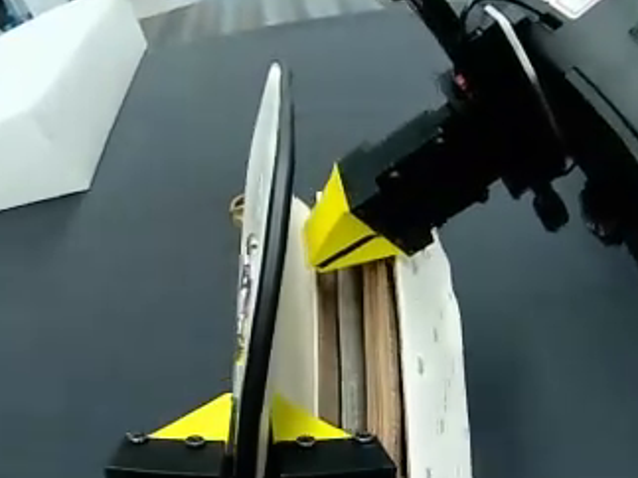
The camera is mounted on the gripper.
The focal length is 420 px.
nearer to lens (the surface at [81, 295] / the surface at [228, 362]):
surface at [228, 362]
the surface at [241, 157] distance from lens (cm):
47
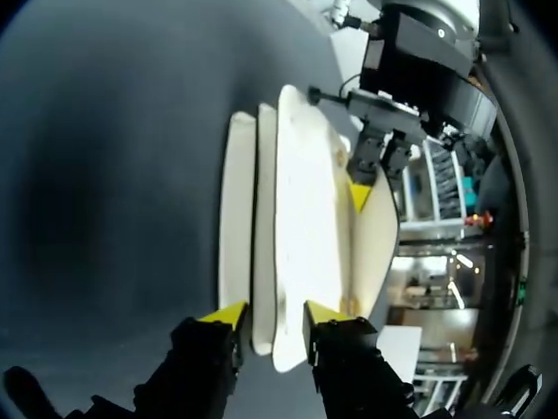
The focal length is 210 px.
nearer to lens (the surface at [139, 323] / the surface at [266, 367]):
surface at [139, 323]
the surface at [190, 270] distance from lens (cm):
13
